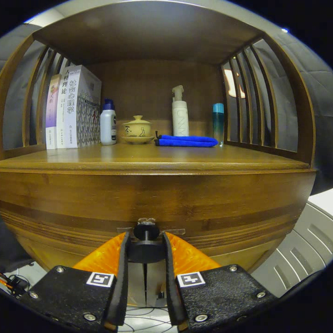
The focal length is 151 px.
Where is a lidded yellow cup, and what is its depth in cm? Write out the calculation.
Pixel: (137, 130)
Endpoints: (123, 129), (151, 129)
Size in pixels = 151 - 123 = 28 px
Physical size: about 7.0 cm
Distance = focal length * physical size / size in pixels = 151 * 7.0 / 28 = 37.8 cm
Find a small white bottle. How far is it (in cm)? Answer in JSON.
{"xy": [108, 122], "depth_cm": 35.7}
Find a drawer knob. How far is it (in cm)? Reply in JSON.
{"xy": [147, 244], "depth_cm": 12.2}
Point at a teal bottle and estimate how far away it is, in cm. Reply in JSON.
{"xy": [218, 120], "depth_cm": 37.7}
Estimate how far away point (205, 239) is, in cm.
16.5
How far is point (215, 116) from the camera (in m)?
0.375
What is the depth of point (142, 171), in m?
0.156
